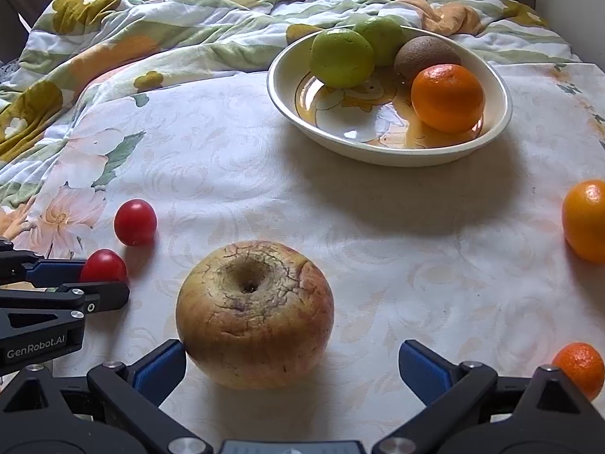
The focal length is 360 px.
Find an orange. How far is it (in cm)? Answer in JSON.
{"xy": [447, 98], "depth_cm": 21.0}
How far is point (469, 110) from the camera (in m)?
0.210
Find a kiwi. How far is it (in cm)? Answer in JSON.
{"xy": [424, 57], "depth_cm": 24.1}
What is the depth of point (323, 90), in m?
0.279
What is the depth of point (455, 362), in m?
0.167
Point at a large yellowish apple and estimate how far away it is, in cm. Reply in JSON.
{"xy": [254, 314], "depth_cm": 13.3}
